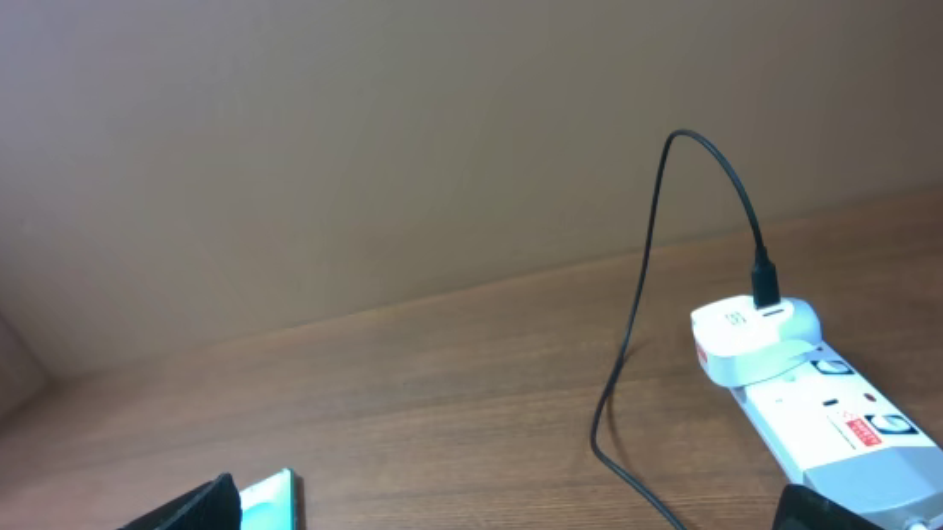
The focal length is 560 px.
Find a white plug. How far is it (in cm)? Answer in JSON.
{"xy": [754, 341], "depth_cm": 31.7}
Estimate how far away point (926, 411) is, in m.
0.30
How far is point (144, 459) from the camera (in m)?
0.57
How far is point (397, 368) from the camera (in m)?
0.55
